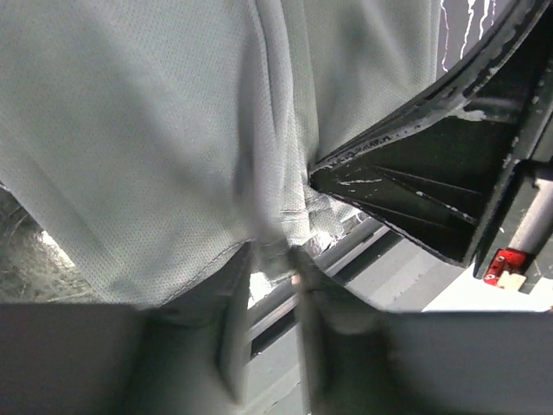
How far off is point (460, 166) from whoever took this picture? Report lengths in inches. Number only.
4.6
Let me know the depth of the grey shirt at (155, 130). Report lengths in inches. Number only.
4.8
camera to point (250, 22) distance pls
Report lengths in inches. Number only.
4.8
How much larger is the depth of point (427, 270) than that of point (130, 290)? Report lengths in inches. Number only.
6.5
Point (308, 124) — depth? Report lengths in inches. Number only.
6.1
Work out how far point (99, 259) is from the camera's viewpoint. Report lengths in inches. Number only.
5.0
